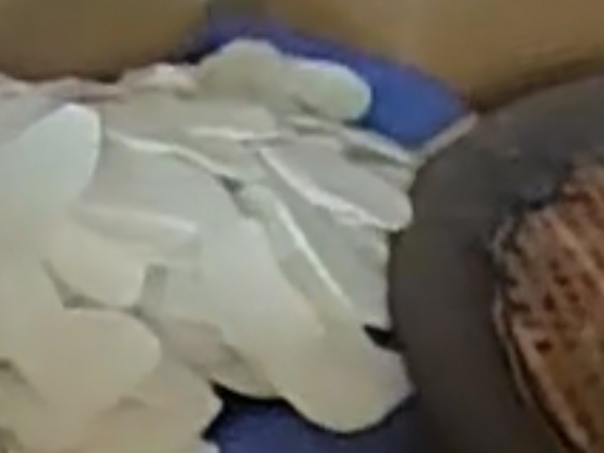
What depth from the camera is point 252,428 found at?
48.07 inches

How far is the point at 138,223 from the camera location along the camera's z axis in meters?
1.279

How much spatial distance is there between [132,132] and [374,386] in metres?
0.298

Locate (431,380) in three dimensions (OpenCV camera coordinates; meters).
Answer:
(0.082, 0.098, 1.258)

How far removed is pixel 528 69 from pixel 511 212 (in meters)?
0.657

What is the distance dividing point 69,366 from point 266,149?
0.273 meters

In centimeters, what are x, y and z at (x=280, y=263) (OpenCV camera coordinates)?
(-1.4, 2.4, 127.2)

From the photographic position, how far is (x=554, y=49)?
6.852ft

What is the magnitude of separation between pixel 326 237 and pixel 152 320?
144 millimetres

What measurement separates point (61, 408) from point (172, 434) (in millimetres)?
71

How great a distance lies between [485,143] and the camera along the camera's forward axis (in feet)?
5.083

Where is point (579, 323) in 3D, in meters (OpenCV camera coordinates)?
(0.185, 0.064, 1.336)

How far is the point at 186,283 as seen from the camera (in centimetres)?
127.1

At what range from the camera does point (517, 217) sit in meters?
1.469

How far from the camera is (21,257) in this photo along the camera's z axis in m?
1.278

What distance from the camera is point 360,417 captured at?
1241mm

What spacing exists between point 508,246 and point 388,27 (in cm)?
69.0

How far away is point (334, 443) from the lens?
1.227 meters
